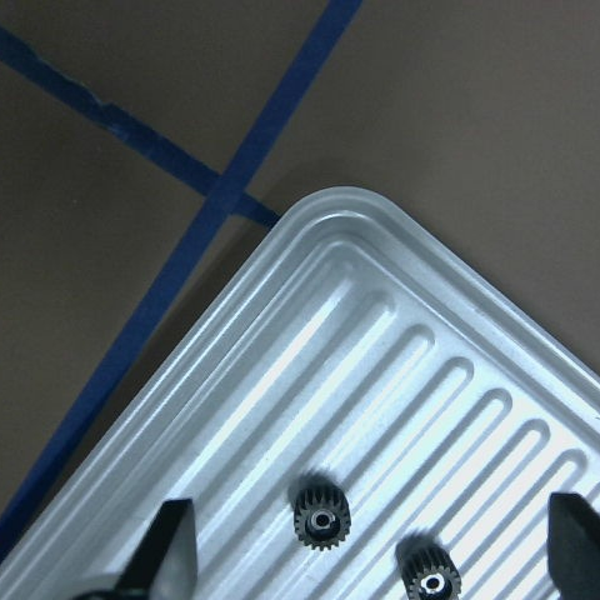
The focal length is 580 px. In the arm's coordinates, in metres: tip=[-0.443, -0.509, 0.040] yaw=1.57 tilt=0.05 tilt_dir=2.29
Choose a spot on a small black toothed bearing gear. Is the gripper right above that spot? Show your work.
Small black toothed bearing gear: at (320, 505)
Spot straight below the gripper: (349, 436)
Gap right in the picture ≈ -0.012 m
Gap up in the picture ≈ -0.022 m
Picture right, in the arm's axes = (cos(yaw), sin(yaw)) = (cos(1.57), sin(1.57)) = (0.001, 1.000)
Picture up, in the arm's axes = (-sin(yaw), cos(yaw)) = (-1.000, 0.001)
Move = gap right · picture right + gap up · picture up = -0.012 · (0.001, 1.000) + (-0.022) · (-1.000, 0.001) = (0.022, -0.012) m
Target = tip + move = (-0.443, -0.509) + (0.022, -0.012) = (-0.421, -0.521) m
Length of the move = √(0.022² + (-0.012)²) = 0.025 m
Lined up (within 0.02 m)? 0.025 ≥ 0.02, so no
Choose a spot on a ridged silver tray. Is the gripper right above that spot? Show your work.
Ridged silver tray: at (356, 359)
Spot straight below the gripper: (349, 436)
Gap right in the picture ≈ 0.003 m
Gap up in the picture ≈ 0.031 m
Picture right, in the arm's axes = (cos(yaw), sin(yaw)) = (cos(1.57), sin(1.57)) = (0.001, 1.000)
Picture up, in the arm's axes = (-sin(yaw), cos(yaw)) = (-1.000, 0.001)
Move = gap right · picture right + gap up · picture up = 0.003 · (0.001, 1.000) + 0.031 · (-1.000, 0.001) = (-0.031, 0.003) m
Target = tip + move = (-0.443, -0.509) + (-0.031, 0.003) = (-0.474, -0.506) m
Length of the move = √((-0.031)² + 0.003²) = 0.031 m
Lined up (within 0.02 m)? 0.031 ≥ 0.02, so no
